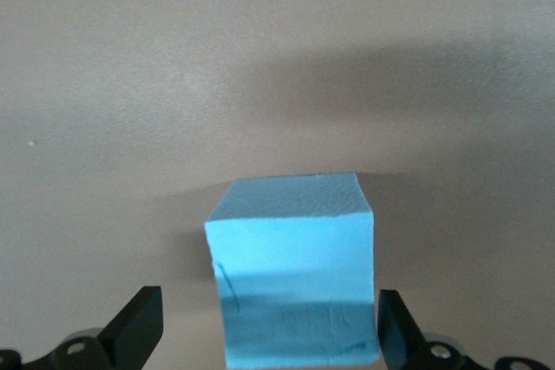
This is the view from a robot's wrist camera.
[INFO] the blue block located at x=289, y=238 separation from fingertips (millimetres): 58
